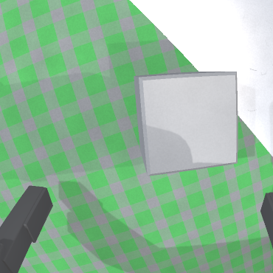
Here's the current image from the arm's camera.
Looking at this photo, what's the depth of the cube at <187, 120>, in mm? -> 103 mm.
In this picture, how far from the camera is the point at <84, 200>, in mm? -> 153 mm.
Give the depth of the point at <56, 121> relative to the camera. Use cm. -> 14.1 cm.
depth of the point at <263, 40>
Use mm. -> 136 mm.
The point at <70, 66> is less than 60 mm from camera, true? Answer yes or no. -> No.
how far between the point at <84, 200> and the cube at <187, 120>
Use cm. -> 8.5 cm.
